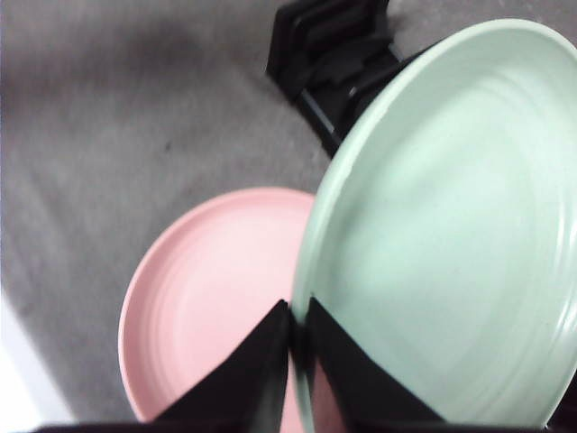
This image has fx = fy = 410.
measured depth of the spot at pixel (513, 67): 15.2 cm
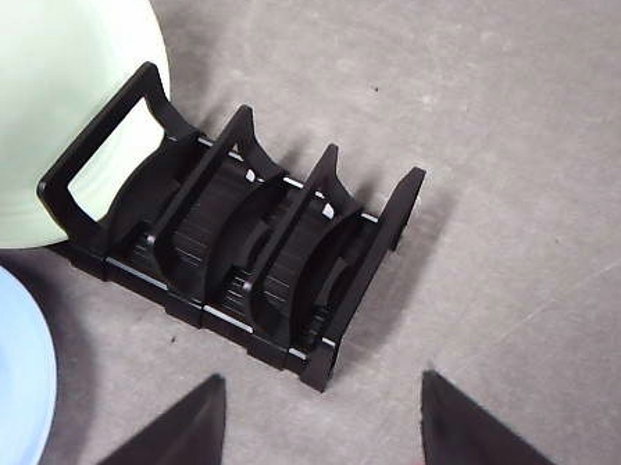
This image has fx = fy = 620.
measured depth of the spot at pixel (589, 386): 37.3 cm
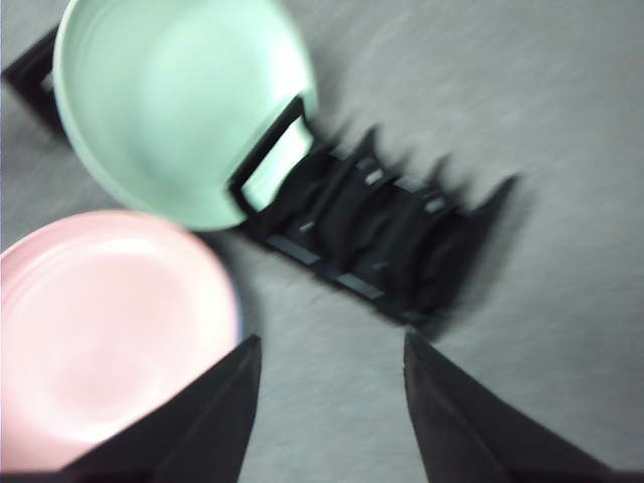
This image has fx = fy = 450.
measured depth of the spot at pixel (111, 132): 31.2 cm
